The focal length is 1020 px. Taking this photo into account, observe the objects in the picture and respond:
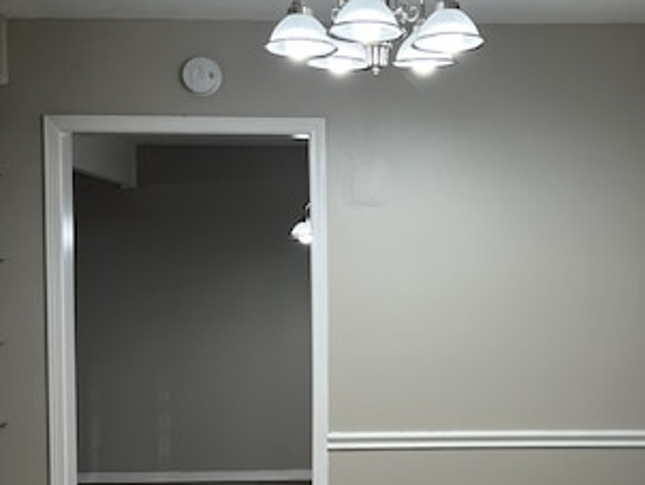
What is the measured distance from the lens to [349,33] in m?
2.39

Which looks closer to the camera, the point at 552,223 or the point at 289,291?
the point at 552,223

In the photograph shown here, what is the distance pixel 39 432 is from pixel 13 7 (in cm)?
155

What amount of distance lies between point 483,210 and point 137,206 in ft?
14.4

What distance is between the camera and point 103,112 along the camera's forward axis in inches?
157

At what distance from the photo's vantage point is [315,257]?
389 centimetres

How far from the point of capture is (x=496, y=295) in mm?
3827

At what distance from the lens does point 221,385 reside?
7595 millimetres

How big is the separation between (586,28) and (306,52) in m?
1.69

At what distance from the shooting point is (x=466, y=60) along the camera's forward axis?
388cm

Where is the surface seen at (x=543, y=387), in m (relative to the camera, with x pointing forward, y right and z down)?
(3.80, 0.84, 0.55)

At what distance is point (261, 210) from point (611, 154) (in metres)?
4.18

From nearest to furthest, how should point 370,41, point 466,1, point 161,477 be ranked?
point 370,41, point 466,1, point 161,477

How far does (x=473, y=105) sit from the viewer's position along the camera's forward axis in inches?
152

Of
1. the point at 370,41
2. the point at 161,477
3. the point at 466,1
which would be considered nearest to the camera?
the point at 370,41

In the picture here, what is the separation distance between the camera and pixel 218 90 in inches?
156

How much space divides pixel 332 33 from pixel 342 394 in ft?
5.76

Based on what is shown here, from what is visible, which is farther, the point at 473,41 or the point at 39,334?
the point at 39,334

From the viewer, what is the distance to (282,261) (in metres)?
7.66

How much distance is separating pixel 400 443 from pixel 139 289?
4.19 meters

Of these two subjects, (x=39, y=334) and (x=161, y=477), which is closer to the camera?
(x=39, y=334)

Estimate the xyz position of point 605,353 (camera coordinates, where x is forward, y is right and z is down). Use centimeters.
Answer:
(379, 108, 42)

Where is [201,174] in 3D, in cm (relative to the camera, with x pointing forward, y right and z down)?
(774, -87, -49)
